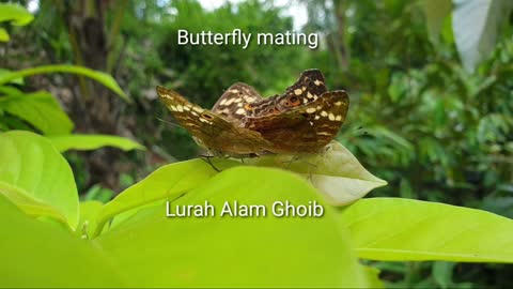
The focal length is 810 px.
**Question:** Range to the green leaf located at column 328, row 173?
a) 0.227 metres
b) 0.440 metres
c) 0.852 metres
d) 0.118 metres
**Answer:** a

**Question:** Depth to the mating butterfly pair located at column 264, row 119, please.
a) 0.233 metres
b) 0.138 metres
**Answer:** a

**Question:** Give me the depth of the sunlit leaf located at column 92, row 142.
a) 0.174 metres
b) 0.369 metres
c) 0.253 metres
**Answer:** b

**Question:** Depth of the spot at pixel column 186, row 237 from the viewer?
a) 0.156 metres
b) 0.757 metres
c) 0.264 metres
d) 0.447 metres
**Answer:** a

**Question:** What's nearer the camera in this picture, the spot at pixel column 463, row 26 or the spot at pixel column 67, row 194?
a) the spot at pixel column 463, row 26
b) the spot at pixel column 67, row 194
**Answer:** b

